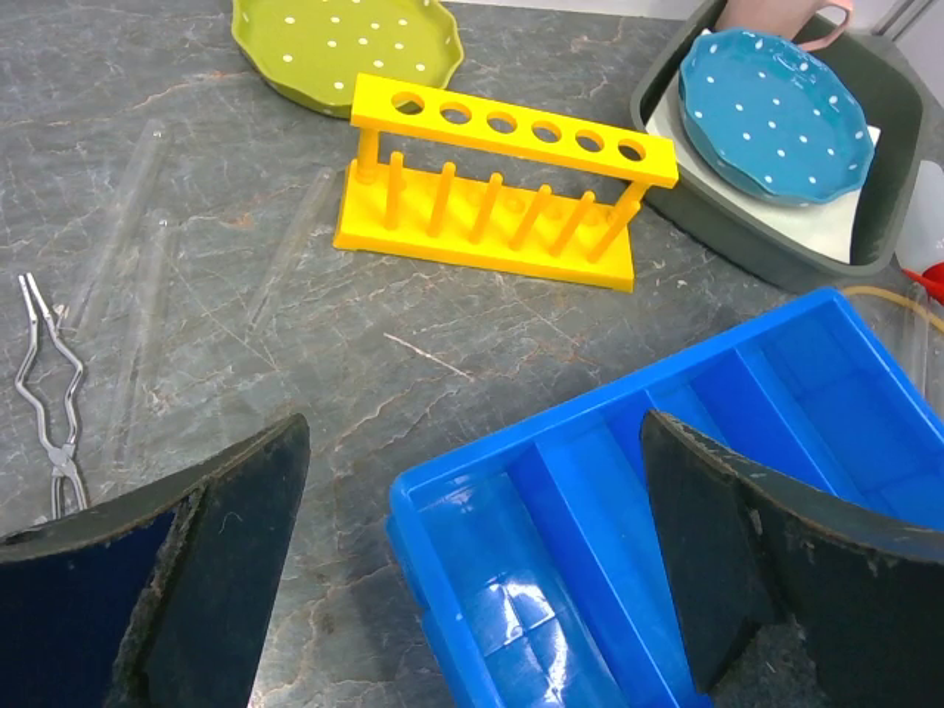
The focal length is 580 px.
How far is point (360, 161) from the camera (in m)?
0.420
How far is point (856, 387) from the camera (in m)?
0.405
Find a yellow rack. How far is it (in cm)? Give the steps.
Location: (444, 217)
Edges: (495, 269), (519, 107)
Size in pixels = sqrt((519 - 495)**2 + (269 - 107)**2) = 164 px
Physical size ~ 11.5 cm
Distance from the camera = focal length * physical size / size in pixels = 580 * 11.5 / 164 = 40.7 cm
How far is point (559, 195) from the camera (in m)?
0.499
